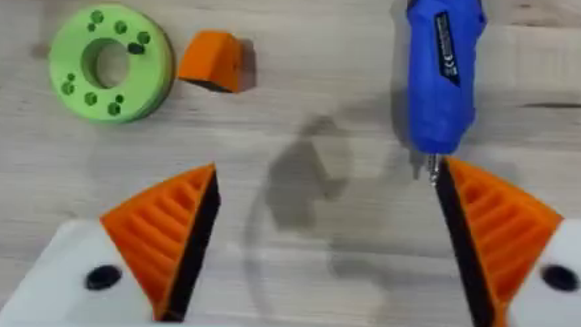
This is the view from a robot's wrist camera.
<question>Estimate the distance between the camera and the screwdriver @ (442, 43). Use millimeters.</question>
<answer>319 mm.</answer>
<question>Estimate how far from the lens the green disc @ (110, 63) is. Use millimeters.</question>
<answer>383 mm.</answer>
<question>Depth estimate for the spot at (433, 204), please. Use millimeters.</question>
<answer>367 mm.</answer>
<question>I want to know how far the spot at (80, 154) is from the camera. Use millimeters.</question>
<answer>392 mm.</answer>
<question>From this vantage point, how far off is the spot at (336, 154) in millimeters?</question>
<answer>372 mm.</answer>
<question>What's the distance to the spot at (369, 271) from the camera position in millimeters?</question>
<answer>375 mm.</answer>
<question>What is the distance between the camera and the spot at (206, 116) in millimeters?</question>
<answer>381 mm.</answer>
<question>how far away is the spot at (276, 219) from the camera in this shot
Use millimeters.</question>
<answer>380 mm.</answer>
